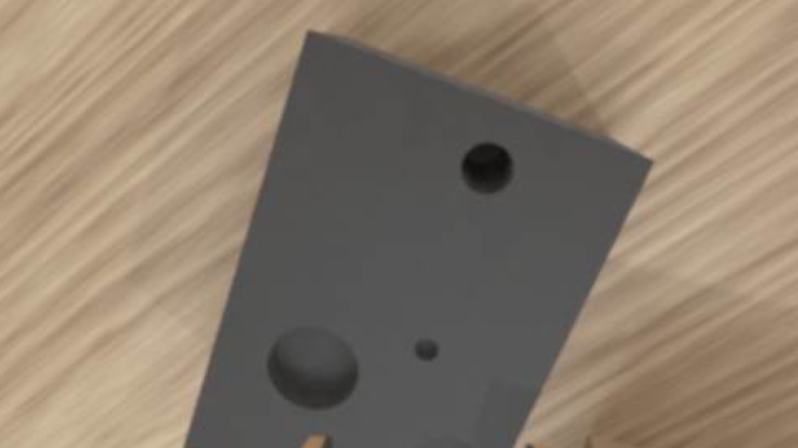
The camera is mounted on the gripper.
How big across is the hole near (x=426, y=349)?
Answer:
~0.9cm.
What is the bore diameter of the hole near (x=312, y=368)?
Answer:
~3.6cm.
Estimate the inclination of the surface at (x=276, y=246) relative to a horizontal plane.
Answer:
~0°.
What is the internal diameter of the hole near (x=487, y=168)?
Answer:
~1.8cm.
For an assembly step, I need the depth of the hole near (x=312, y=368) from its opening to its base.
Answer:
~1.2cm.
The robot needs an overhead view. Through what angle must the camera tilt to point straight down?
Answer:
~18°.
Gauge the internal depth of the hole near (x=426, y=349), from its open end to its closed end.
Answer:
~0.5cm.
